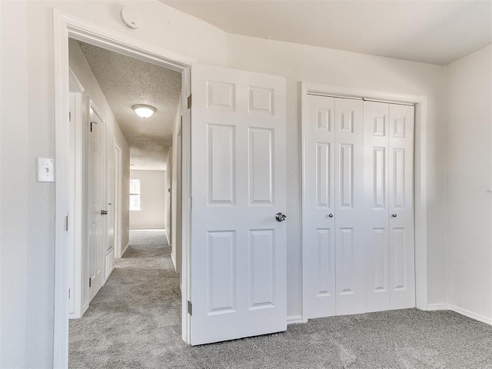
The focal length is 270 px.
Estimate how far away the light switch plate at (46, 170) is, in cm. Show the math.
Opposite edges: (45, 158), (45, 182)
Physical size ≈ 12.7 cm
Size in pixels = 182 - 158 = 24 px
Distance from the camera = focal length * physical size / size in pixels = 270 * 12.7 / 24 = 142.9 cm
